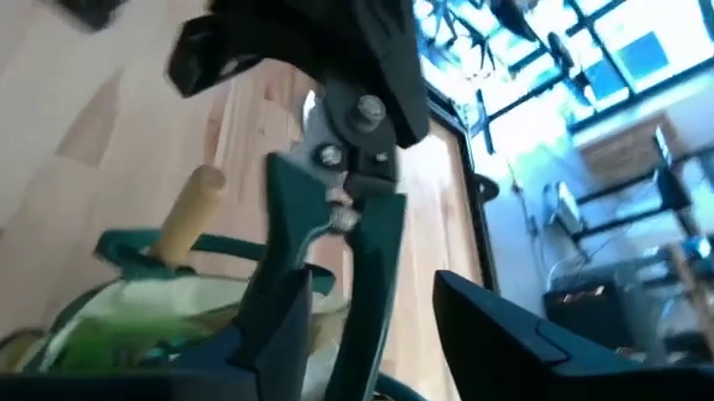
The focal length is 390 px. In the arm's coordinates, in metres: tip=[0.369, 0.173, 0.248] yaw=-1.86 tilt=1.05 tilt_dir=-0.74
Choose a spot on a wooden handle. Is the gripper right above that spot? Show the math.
Wooden handle: at (196, 204)
Spot straight below the gripper: (142, 384)
Offset right in the picture ≈ -0.035 m (measured in the arm's xy plane; from this camera angle, the point appears right of the landing spot)
Offset up in the picture ≈ 0.051 m
Picture right, in the arm's axes = (cos(yaw), sin(yaw)) = (cos(-1.86), sin(-1.86)) = (-0.285, -0.958)
Picture up, in the arm's axes = (-sin(yaw), cos(yaw)) = (0.958, -0.285)
Move = offset right · picture right + offset up · picture up = -0.035 · (-0.285, -0.958) + 0.051 · (0.958, -0.285) = (0.059, 0.019) m
Target = tip + move = (0.369, 0.173) + (0.059, 0.019) = (0.428, 0.192) m
Length of the move = √(0.059² + 0.019²) = 0.062 m
Lined up (within 0.02 m)? 0.062 ≥ 0.02, so no
